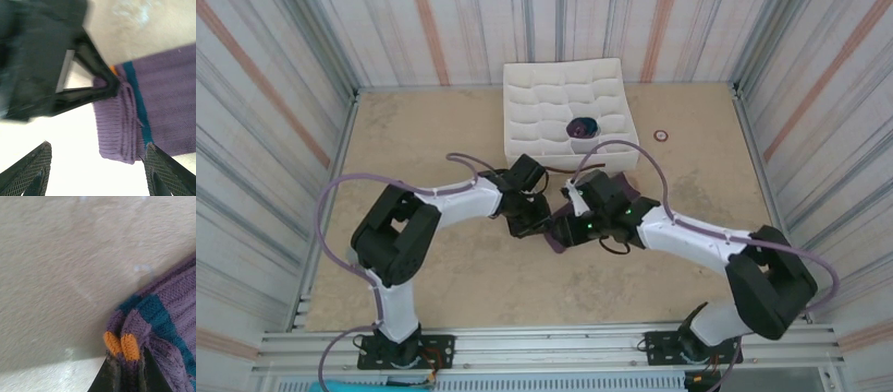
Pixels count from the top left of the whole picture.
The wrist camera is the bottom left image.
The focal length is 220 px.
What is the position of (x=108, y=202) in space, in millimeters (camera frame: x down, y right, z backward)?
(-29, 3, -68)

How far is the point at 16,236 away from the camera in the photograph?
6.5 centimetres

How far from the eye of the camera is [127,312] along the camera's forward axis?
0.289 ft

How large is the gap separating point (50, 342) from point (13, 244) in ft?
0.13

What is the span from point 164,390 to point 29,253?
2.24 inches

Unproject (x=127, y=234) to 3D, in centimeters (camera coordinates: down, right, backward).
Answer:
(-2.1, 1.1, -7.6)

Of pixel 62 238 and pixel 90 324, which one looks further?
pixel 90 324

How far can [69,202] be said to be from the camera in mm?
65

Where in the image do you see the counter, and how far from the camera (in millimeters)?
(33, 234), 66 millimeters

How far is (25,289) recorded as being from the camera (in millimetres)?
73

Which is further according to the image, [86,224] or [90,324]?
[90,324]

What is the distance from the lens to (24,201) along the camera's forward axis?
0.06 meters

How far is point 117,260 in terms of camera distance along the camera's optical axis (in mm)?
79

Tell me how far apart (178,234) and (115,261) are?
2.9 centimetres

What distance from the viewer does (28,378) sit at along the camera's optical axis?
0.09 m

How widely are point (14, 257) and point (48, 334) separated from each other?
0.03m

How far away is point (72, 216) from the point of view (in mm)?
67
